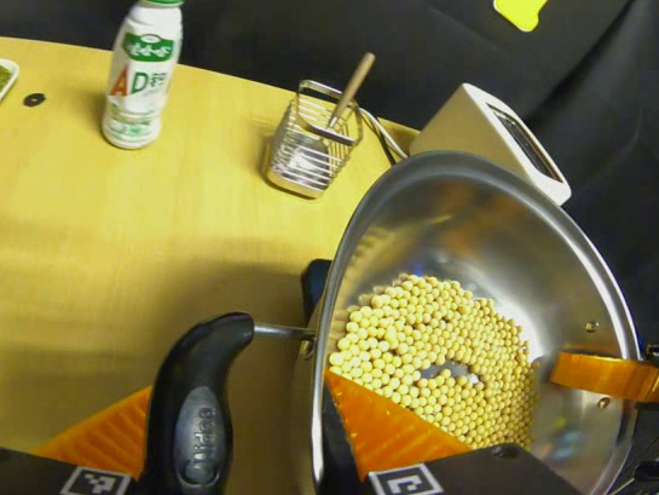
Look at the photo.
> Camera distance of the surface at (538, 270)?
26.5 cm.
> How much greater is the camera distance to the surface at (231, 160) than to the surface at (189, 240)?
8.6 cm.
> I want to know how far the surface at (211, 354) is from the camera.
9.5 cm.
